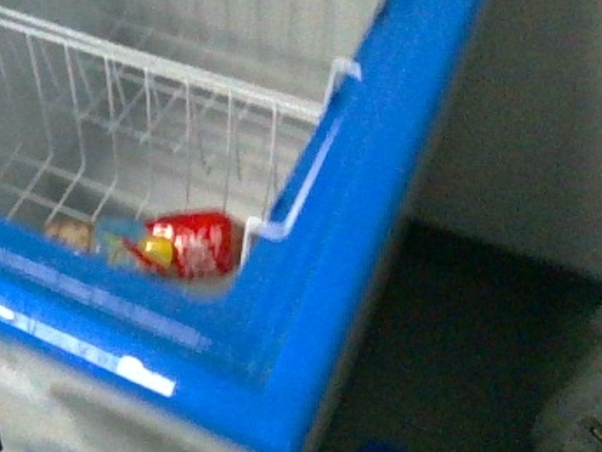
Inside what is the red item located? A blue-rimmed chest freezer
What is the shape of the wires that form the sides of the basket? The wires are thin and rod-like.
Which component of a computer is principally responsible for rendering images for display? The graphics processing unit
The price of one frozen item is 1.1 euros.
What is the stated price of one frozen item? The stated price of one frozen item is 1.1 euros.
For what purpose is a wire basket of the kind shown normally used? Holding and organising items
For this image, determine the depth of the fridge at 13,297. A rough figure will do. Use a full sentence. The z-distance from the camera to the fridge at 13,297 is 30 centimetres.
